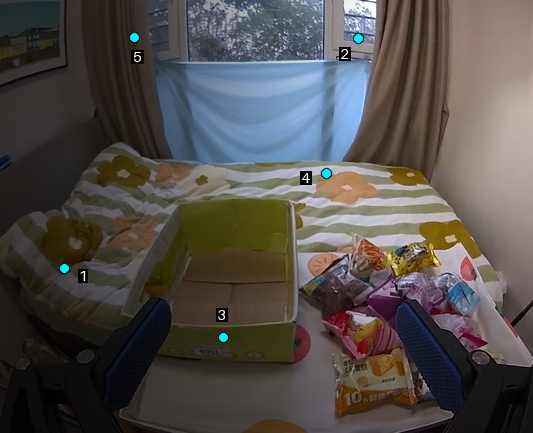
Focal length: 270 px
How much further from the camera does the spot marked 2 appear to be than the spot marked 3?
The spot marked 2 is 1.03 m farther back.
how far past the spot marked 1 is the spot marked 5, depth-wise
Close to 0.42 m.
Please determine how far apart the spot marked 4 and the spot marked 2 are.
Around 0.97 m.
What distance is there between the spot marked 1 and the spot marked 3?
approx 0.89 m
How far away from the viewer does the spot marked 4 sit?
The camera is 1.40 m from the spot marked 4.
